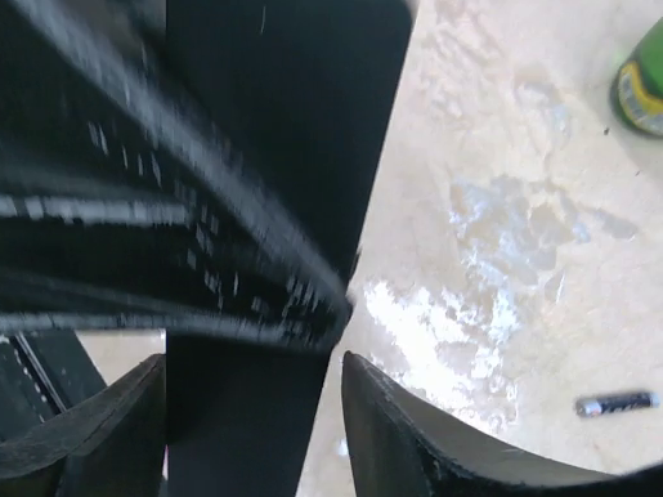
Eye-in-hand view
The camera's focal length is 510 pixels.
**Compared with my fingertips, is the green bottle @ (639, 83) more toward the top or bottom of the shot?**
top

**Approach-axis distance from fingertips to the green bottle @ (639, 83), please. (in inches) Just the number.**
7.8

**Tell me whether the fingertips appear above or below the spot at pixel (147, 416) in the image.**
above

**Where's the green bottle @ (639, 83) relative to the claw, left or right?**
right

